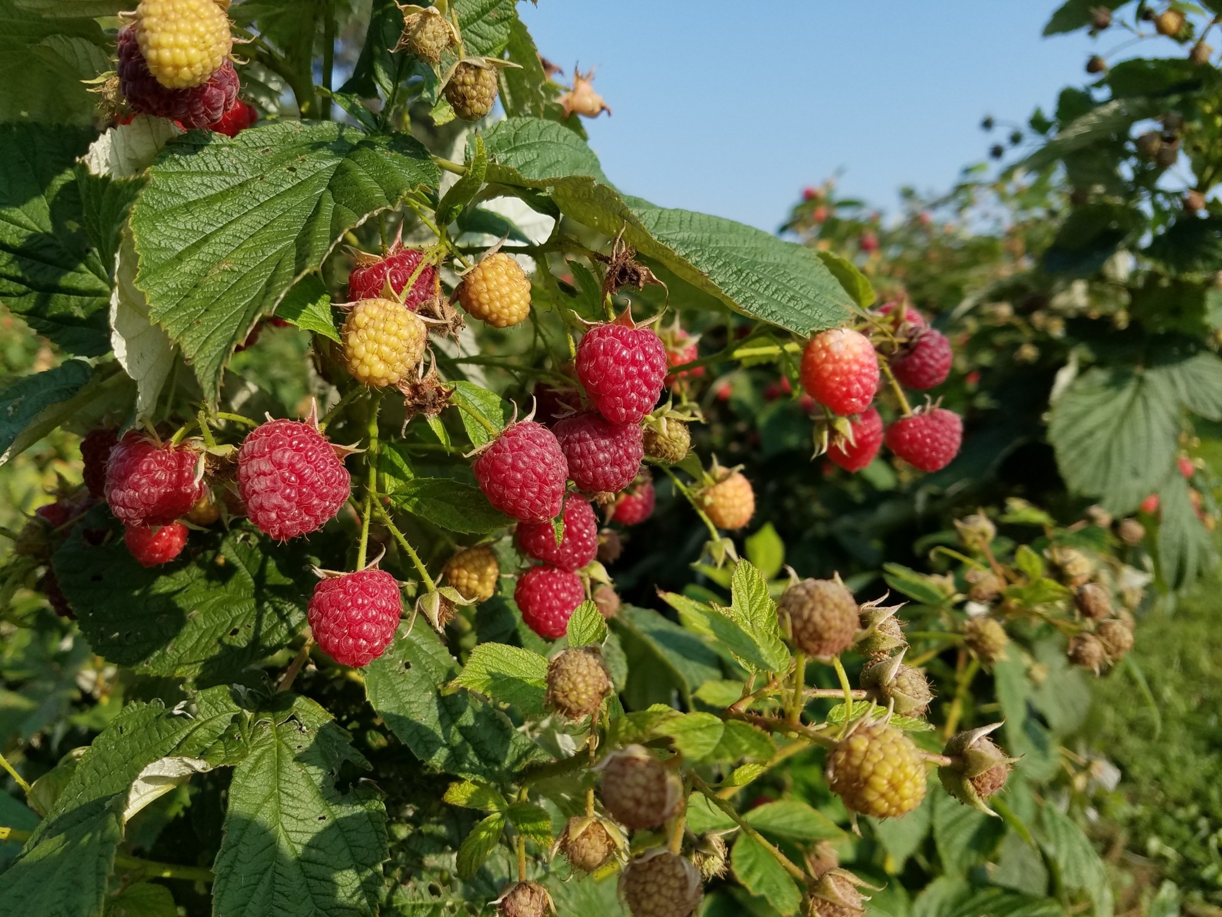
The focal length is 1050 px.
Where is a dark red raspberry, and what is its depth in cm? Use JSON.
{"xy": [173, 99], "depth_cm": 20.2}
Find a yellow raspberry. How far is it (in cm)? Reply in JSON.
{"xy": [878, 772], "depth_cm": 17.2}
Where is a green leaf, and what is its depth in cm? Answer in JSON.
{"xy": [257, 221], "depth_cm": 20.4}
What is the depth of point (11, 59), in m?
0.235
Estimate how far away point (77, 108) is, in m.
0.247
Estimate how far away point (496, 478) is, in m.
0.205
